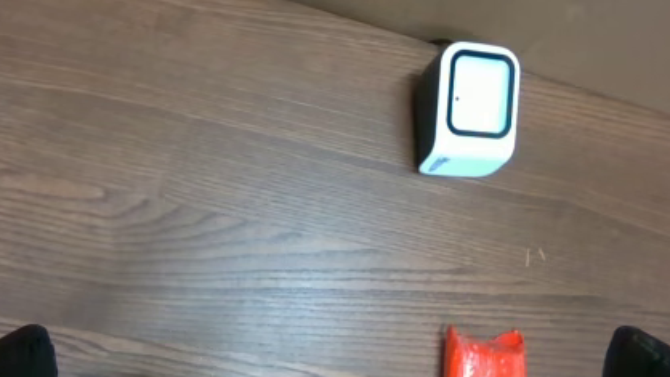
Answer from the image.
Could you estimate how far point x=191, y=154 is from the camera? A rough figure will do. Use a full sentence.

The camera sees point x=191, y=154 at a depth of 50 centimetres.

which is deeper point x=77, y=60 or point x=625, y=358
Use a full sentence.

Of point x=77, y=60 and point x=625, y=358, the one sitting further away is point x=77, y=60.

Looking at this photo, what's the depth of point x=601, y=28? A rough figure will do. Use a full sentence.

The range from the camera to point x=601, y=28 is 55 centimetres.

Find the distance between point x=393, y=371 and the camera. A rough figure will do. Use a full sentence.

Point x=393, y=371 is at a depth of 50 centimetres.

What distance separates point x=568, y=348 from the camera? A rough figure will do. Use a full sentence.

From the viewpoint of this photo, point x=568, y=348 is 56 centimetres away.

Say whether point x=39, y=238 is located less than 30 centimetres from the camera that shot this. Write 1 for yes and 0 for no.

0

